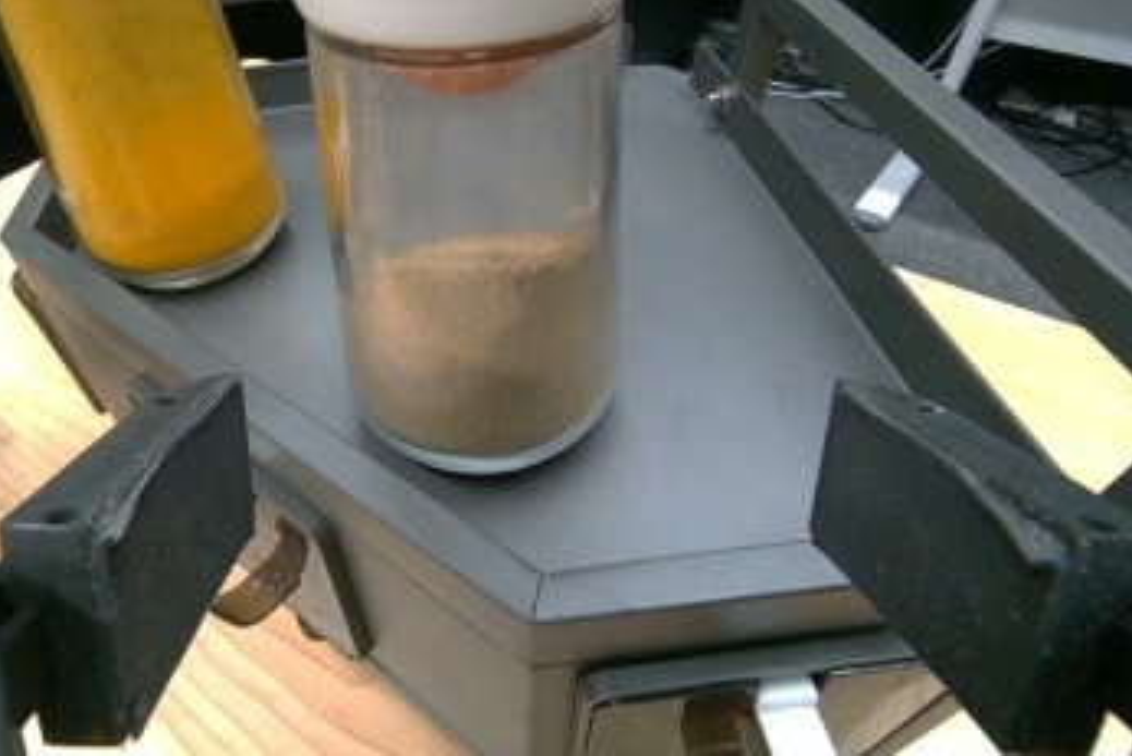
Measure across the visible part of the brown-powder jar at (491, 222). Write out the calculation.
Actual size ≈ 5.2 cm
Opposite edges: (332, 222), (613, 222)
Size in pixels = 613 - 332 = 281 px
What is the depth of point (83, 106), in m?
0.18
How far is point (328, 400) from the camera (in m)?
0.18
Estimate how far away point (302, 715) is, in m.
0.23
